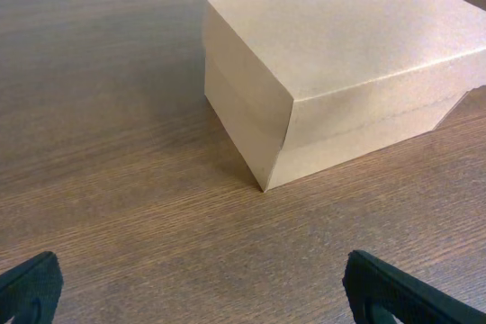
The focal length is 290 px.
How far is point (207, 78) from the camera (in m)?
0.288
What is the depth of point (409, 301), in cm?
6.7
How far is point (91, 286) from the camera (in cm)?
19.6
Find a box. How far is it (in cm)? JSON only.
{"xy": [341, 75], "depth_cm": 17.4}
